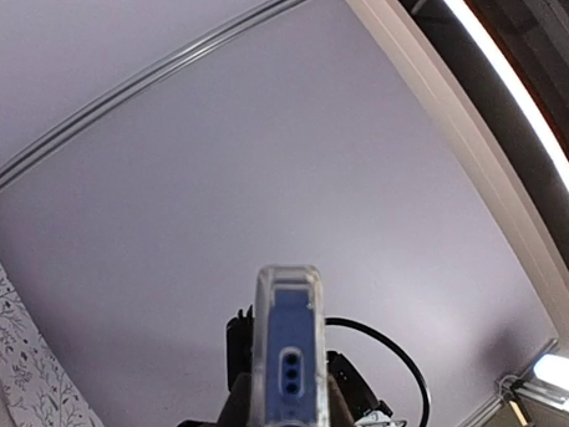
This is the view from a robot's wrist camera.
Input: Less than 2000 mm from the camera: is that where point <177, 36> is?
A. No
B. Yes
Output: B
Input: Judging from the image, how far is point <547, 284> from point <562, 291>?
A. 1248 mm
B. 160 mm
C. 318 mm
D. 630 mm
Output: B
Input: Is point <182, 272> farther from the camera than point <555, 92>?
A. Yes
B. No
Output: B
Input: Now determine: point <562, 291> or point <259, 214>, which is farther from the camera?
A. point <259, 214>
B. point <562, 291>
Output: B
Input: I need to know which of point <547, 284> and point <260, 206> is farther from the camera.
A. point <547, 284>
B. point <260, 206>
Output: A
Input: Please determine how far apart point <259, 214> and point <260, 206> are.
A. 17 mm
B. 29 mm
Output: A
